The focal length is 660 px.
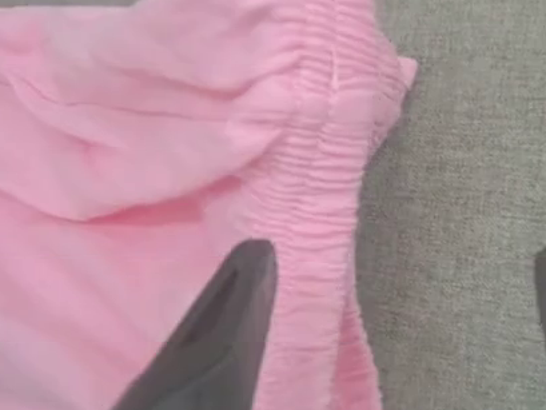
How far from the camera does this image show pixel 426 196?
17.1 centimetres

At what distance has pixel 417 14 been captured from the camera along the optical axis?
19.2 centimetres

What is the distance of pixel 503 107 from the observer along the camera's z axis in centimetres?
17.1

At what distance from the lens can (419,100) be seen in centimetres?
18.1

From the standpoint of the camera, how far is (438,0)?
191 mm

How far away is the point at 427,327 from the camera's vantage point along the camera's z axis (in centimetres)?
16.1

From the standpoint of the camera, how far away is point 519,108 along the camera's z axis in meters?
0.169

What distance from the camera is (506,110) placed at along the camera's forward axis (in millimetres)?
170

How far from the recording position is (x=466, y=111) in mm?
175
